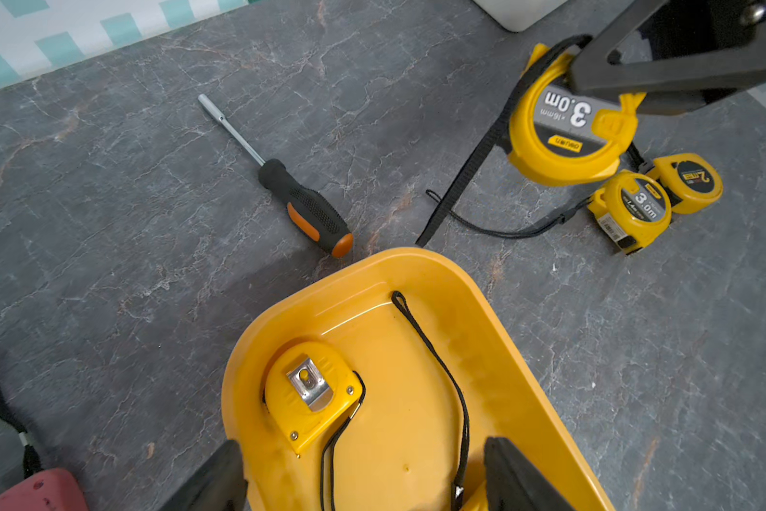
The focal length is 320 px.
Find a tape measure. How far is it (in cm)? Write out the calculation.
Location: (308, 392)
Opposite edges: (278, 358), (334, 422)
Apparent span = √((334 − 278)² + (422 − 358)²) = 85 px
Real span ≈ 5.3 cm
Distance = focal length × real span ÷ apparent span = 320 × 5.3 ÷ 85 = 20.0 cm
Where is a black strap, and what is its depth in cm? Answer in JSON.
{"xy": [31, 463], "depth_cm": 19.7}
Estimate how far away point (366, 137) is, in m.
0.31
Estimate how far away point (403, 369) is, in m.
0.24
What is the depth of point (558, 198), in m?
0.31
